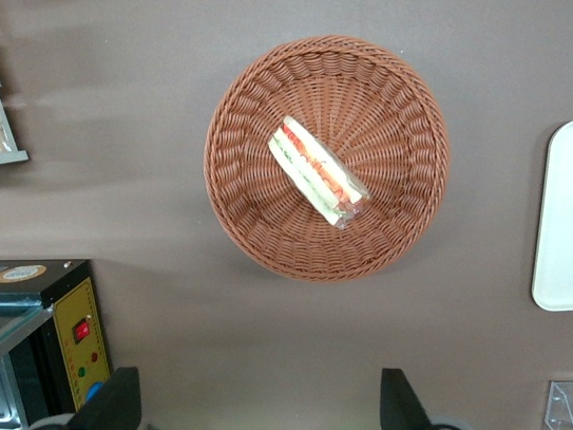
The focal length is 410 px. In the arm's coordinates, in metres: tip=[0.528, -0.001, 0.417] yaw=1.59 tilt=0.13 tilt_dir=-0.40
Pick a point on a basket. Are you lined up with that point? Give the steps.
Basket: pixel (358, 97)
Going straight down, the gripper lands at: (299, 196)
Gap right in the image ≈ 0.074 m
Gap up in the image ≈ 0.125 m
Image right, in the arm's axes = (cos(yaw), sin(yaw)) = (cos(1.59), sin(1.59)) = (-0.019, 1.000)
Image up, in the arm's axes = (-sin(yaw), cos(yaw)) = (-1.000, -0.019)
Move = gap right · image right + gap up · image up = 0.074 · (-0.019, 1.000) + 0.125 · (-1.000, -0.019) = (-0.126, 0.072) m
Target = tip + move = (0.528, -0.001) + (-0.126, 0.072) = (0.402, 0.071) m
Length of the move = √((-0.126)² + 0.072²) = 0.145 m
Lined up (within 0.02 m)? 0.145 ≥ 0.02, so no
